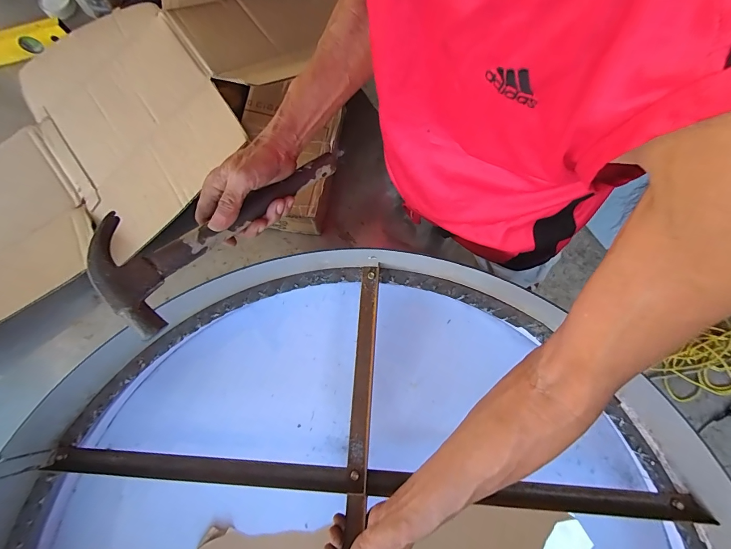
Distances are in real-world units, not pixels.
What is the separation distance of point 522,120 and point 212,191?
1.019 ft

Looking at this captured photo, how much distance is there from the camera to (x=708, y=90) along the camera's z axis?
131 mm

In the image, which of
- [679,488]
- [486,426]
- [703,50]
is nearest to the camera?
[703,50]

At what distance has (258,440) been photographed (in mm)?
548

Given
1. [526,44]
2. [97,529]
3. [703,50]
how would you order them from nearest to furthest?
[703,50] → [526,44] → [97,529]

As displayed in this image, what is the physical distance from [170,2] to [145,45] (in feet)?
0.302

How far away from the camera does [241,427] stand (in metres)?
0.557

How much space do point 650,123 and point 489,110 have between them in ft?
0.350

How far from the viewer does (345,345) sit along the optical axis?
57.2 cm

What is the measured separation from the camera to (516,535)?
0.635 metres

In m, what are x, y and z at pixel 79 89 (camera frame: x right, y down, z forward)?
(-0.564, -0.365, 0.686)

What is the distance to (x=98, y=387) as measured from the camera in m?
0.478

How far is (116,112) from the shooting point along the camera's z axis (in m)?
0.652

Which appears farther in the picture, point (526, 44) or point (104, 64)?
point (104, 64)

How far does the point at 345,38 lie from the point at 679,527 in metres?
0.720

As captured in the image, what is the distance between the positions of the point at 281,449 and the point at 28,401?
0.406 meters

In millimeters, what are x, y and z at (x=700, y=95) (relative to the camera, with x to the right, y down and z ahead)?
(129, -69, 134)

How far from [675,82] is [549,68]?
0.057 metres

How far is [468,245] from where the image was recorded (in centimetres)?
50.7

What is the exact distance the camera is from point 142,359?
496 millimetres

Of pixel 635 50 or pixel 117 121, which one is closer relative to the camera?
pixel 635 50

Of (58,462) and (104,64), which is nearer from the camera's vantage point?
(58,462)

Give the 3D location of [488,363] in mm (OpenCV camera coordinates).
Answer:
(195, 142, 554)
